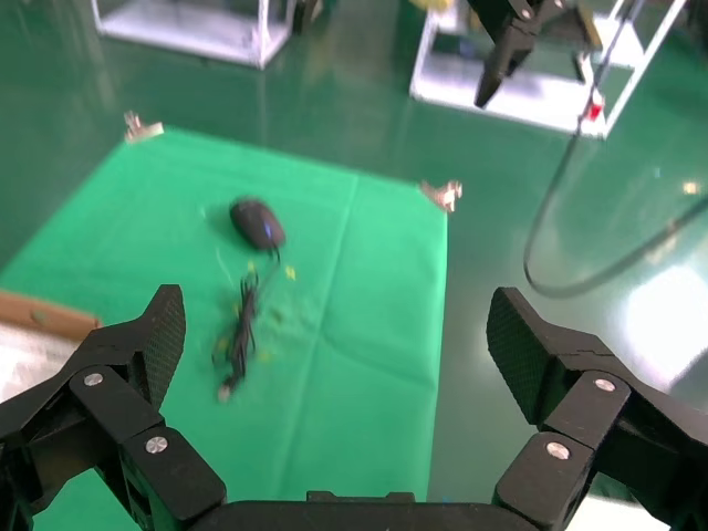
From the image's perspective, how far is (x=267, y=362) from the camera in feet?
1.961

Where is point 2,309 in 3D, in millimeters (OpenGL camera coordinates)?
(-440, -55, -561)

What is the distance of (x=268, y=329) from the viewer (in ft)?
2.071

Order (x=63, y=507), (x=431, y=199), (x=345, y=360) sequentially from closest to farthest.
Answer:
1. (x=63, y=507)
2. (x=345, y=360)
3. (x=431, y=199)

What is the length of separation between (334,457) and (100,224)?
0.501 m

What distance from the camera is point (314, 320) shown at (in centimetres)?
65.6

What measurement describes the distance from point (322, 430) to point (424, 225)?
0.412m

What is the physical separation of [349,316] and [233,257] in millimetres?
196

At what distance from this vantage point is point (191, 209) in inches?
30.24

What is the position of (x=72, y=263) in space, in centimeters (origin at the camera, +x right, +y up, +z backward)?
(-40.3, 0.2, -65.4)

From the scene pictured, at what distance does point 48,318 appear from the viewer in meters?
0.557

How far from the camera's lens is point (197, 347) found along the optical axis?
594 mm

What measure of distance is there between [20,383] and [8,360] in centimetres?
4.1

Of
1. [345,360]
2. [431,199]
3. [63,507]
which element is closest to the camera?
[63,507]

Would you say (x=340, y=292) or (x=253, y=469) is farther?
(x=340, y=292)

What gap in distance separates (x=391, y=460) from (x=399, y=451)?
15mm

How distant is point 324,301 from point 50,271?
38.8cm

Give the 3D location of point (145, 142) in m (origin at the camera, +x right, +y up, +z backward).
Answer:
(-0.392, 0.232, -0.874)

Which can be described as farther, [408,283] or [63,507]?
[408,283]

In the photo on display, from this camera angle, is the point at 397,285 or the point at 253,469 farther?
the point at 397,285

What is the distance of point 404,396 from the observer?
1.960 ft

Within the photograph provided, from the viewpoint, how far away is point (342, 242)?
76.8 centimetres

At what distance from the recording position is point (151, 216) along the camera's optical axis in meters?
0.744
